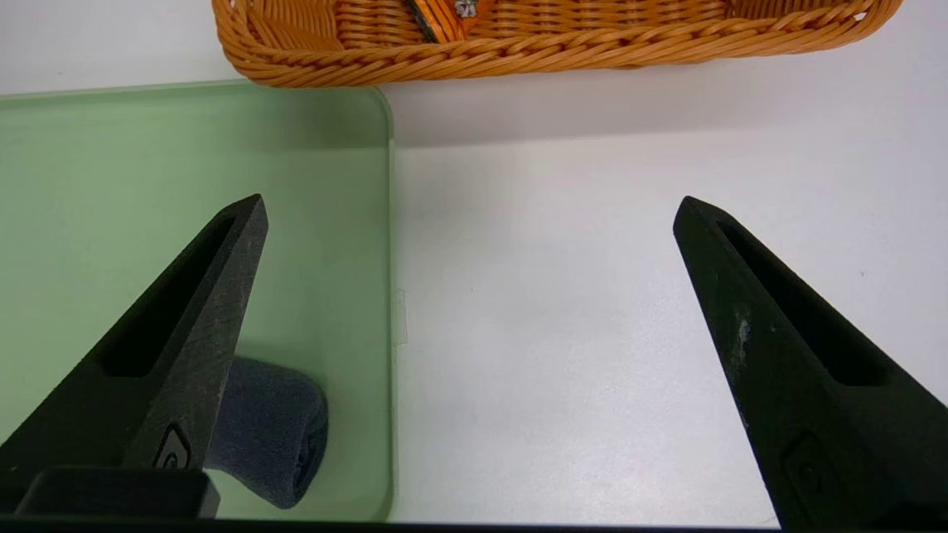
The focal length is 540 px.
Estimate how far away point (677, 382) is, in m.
0.288
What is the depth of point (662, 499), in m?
0.282
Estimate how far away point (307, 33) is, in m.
0.292
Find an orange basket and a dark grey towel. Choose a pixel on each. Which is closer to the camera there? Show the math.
Orange basket: at (621, 1), depth ≈ 30.8 cm
Dark grey towel: at (272, 426), depth ≈ 26.0 cm
Compare the depths: 26.0 < 30.8
Closer to the camera: dark grey towel
